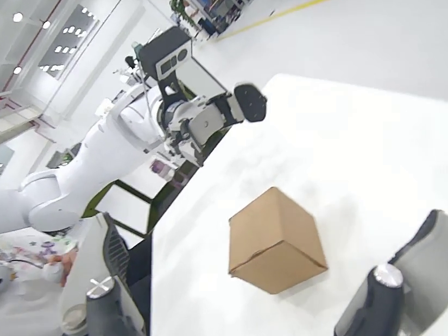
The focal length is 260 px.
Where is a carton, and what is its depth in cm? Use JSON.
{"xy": [276, 243], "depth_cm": 25.8}
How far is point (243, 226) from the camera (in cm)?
31.4
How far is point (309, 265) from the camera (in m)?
0.284
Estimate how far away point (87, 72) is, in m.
4.691
